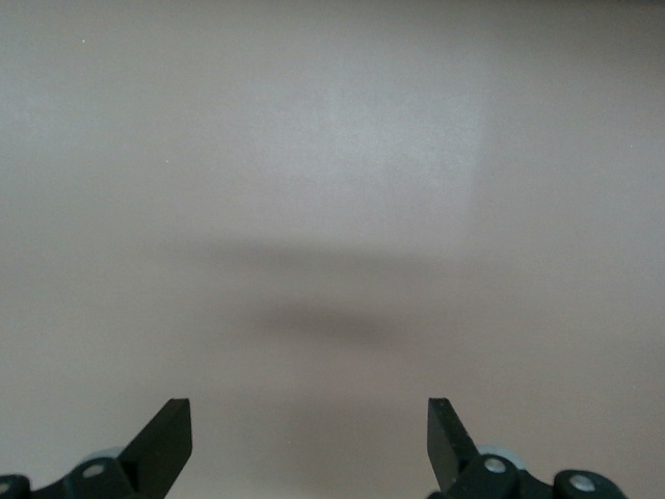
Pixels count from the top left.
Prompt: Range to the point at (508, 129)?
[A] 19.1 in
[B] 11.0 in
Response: [A] 19.1 in

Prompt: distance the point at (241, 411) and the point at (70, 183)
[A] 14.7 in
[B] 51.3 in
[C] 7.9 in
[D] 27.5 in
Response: [A] 14.7 in

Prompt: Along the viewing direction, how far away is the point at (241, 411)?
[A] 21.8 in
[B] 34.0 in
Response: [A] 21.8 in

